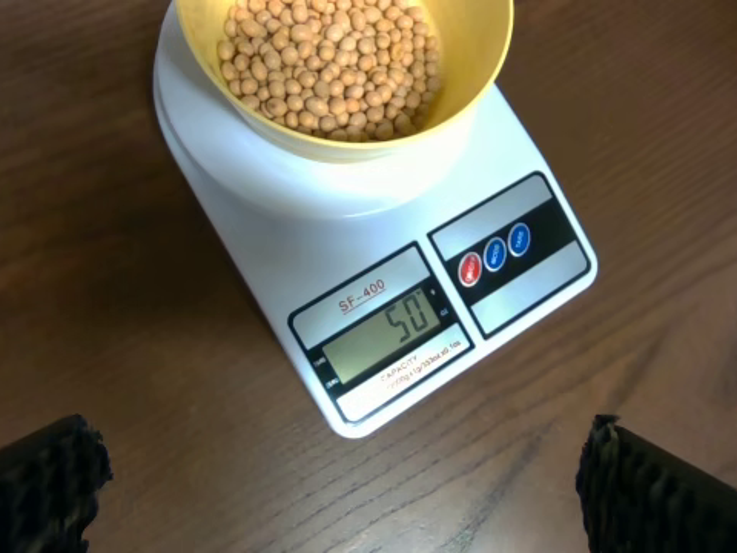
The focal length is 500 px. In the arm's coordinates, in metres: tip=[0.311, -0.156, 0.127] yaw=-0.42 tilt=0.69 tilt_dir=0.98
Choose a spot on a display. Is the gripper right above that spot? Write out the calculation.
Display: pixel (406, 321)
Spot straight below the gripper: (302, 415)
Gap right in the image ~ 0.043 m
Gap up in the image ~ 0.041 m
Image right, in the arm's axes = (cos(yaw), sin(yaw)) = (cos(-0.42), sin(-0.42)) = (0.913, -0.408)
Image up, in the arm's axes = (-sin(yaw), cos(yaw)) = (0.408, 0.913)
Move = gap right * image right + gap up * image up = 0.043 * (0.913, -0.408) + 0.041 * (0.408, 0.913) = (0.056, 0.020) m
Goal = tip + move = (0.311, -0.156) + (0.056, 0.020) = (0.367, -0.136) m
Distance to move = sqrt(0.056**2 + 0.020**2) = 0.059 m
Lined up (within 0.02 m)? 0.059 >= 0.02, so no
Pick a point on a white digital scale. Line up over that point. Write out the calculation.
White digital scale: pixel (398, 289)
Spot straight below the gripper: (302, 415)
Gap right in the image ~ 0.040 m
Gap up in the image ~ 0.055 m
Image right, in the arm's axes = (cos(yaw), sin(yaw)) = (cos(-0.42), sin(-0.42)) = (0.913, -0.408)
Image up, in the arm's axes = (-sin(yaw), cos(yaw)) = (0.408, 0.913)
Move = gap right * image right + gap up * image up = 0.040 * (0.913, -0.408) + 0.055 * (0.408, 0.913) = (0.059, 0.034) m
Goal = tip + move = (0.311, -0.156) + (0.059, 0.034) = (0.370, -0.122) m
Distance to move = sqrt(0.059**2 + 0.034**2) = 0.068 m
Already lined up (within 0.02 m)? 0.068 >= 0.02, so no
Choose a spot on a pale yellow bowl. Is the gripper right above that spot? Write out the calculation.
Pale yellow bowl: pixel (476, 54)
Spot straight below the gripper: (302, 415)
Gap right in the image ~ 0.059 m
Gap up in the image ~ 0.137 m
Image right, in the arm's axes = (cos(yaw), sin(yaw)) = (cos(-0.42), sin(-0.42)) = (0.913, -0.408)
Image up, in the arm's axes = (-sin(yaw), cos(yaw)) = (0.408, 0.913)
Move = gap right * image right + gap up * image up = 0.059 * (0.913, -0.408) + 0.137 * (0.408, 0.913) = (0.110, 0.101) m
Goal = tip + move = (0.311, -0.156) + (0.110, 0.101) = (0.421, -0.055) m
Distance to move = sqrt(0.110**2 + 0.101**2) = 0.149 m
Lined up (within 0.02 m)? 0.149 >= 0.02, so no
